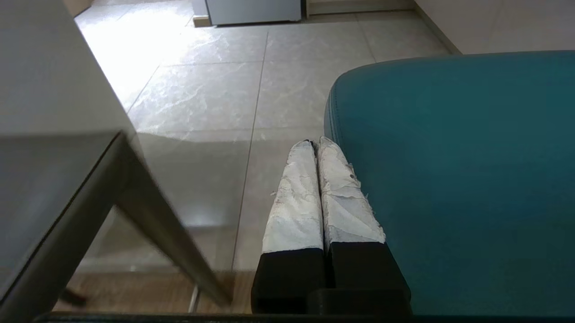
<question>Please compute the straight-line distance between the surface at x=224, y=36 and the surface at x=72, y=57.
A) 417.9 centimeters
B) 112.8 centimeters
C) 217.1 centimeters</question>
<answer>B) 112.8 centimeters</answer>
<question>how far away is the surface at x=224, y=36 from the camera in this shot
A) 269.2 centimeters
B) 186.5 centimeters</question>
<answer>B) 186.5 centimeters</answer>
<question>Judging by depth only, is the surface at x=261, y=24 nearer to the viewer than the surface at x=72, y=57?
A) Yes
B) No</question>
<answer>B) No</answer>
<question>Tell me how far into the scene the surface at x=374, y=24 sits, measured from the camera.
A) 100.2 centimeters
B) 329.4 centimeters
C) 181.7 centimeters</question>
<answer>C) 181.7 centimeters</answer>
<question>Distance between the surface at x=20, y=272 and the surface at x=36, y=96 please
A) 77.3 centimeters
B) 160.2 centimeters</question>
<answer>A) 77.3 centimeters</answer>
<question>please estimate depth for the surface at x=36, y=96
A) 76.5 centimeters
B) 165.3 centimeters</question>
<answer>A) 76.5 centimeters</answer>
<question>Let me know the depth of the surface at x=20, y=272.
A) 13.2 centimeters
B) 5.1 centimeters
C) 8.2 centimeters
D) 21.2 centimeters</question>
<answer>D) 21.2 centimeters</answer>
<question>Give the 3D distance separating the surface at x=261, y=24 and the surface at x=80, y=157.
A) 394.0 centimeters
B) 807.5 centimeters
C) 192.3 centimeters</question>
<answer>C) 192.3 centimeters</answer>
